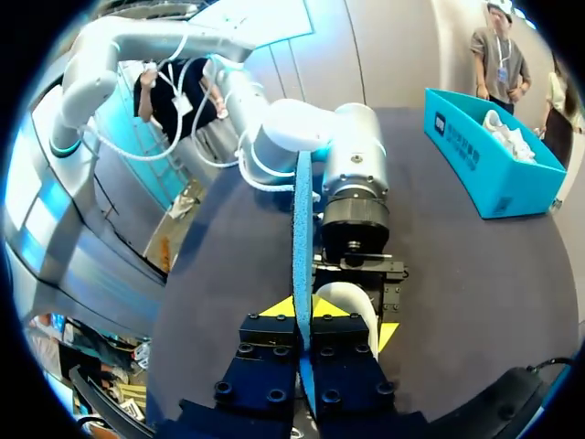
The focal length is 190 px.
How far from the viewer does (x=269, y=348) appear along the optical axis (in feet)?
0.231

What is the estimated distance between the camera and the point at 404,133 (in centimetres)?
46.8

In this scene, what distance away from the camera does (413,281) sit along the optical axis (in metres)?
0.231

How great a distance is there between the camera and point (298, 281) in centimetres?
8.6

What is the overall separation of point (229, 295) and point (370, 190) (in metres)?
0.264

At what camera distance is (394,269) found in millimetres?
196

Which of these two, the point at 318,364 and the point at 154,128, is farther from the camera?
the point at 154,128

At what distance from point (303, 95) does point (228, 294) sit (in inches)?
74.82

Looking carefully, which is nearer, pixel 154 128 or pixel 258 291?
pixel 258 291

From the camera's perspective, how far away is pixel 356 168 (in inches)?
9.08

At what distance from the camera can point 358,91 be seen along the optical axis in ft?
4.553

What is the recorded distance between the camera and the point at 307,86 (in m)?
1.496

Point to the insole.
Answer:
[301,230]

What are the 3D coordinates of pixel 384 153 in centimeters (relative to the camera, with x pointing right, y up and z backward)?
(12.0, 10.9, -26.0)

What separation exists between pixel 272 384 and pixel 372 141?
11.46 inches

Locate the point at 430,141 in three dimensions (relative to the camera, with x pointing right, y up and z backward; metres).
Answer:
(0.352, 0.235, -0.419)

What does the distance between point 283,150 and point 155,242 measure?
2.173 meters

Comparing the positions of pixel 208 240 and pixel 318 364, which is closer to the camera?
pixel 318 364
